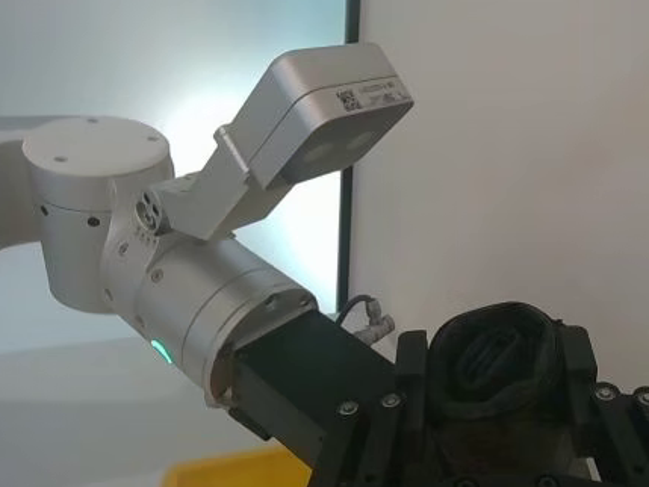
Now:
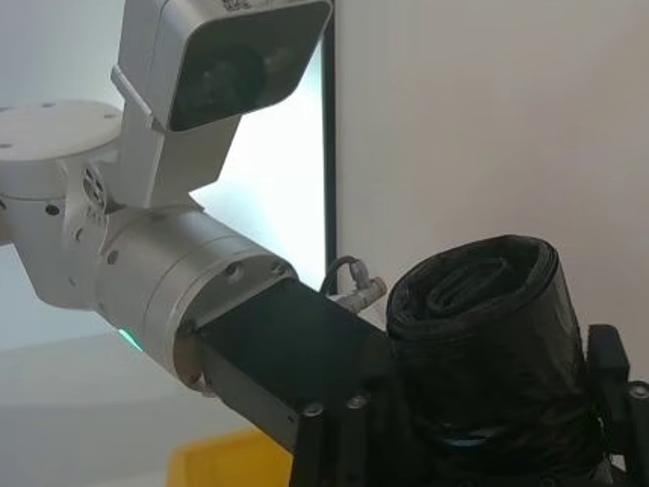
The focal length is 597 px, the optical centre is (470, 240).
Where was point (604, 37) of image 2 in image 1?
[632, 70]
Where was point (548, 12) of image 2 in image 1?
[576, 42]
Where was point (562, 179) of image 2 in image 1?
[581, 213]
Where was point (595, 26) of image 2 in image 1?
[623, 59]
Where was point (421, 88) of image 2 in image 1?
[443, 110]
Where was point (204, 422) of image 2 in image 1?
[204, 437]
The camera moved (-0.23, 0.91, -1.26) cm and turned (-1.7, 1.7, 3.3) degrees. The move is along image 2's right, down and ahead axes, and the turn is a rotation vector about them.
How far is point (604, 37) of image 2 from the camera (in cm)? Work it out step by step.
Same point in image 1: (632, 70)
Lens distortion: small
Without the rotation = (632, 70) rotated by (1.7, -1.7, -3.3) degrees = (604, 43)
Shift in y = 43 − 37 = 6 px, too small to triangulate
Depth by eye ≈ 38.9 cm
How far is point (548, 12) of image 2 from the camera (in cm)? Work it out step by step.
Same point in image 1: (576, 42)
Lens distortion: small
Without the rotation = (576, 42) rotated by (1.7, -1.7, -3.3) degrees = (547, 18)
Shift in y = 18 − 12 = 6 px, too small to triangulate
Depth by eye ≈ 43.4 cm
